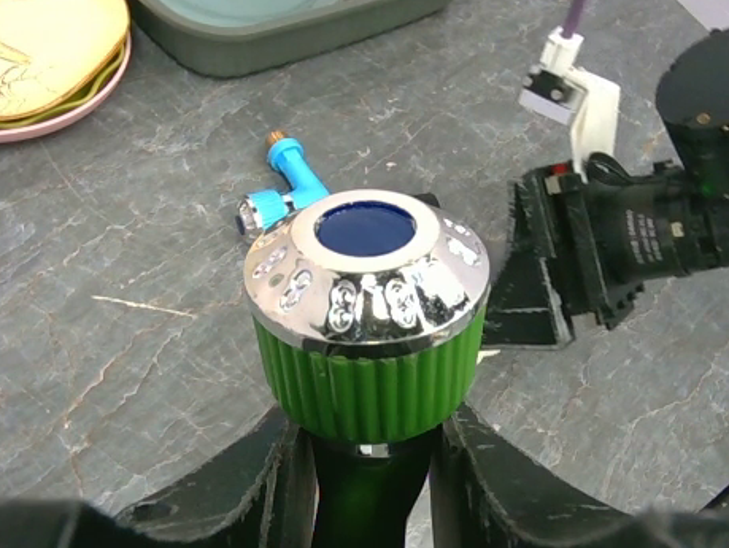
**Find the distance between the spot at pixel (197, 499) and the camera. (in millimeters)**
Depth: 78 millimeters.

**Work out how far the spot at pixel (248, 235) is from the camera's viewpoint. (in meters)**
The camera is 0.439 meters from the spot at pixel (248, 235).

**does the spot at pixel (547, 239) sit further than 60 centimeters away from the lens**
No.

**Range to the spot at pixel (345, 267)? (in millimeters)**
Roughly 88 millimeters from the viewpoint.

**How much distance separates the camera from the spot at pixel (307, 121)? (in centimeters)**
The spot at pixel (307, 121) sits about 53.1 centimeters away.

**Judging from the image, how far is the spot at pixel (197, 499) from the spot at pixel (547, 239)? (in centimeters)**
My estimate is 28.3 centimeters.

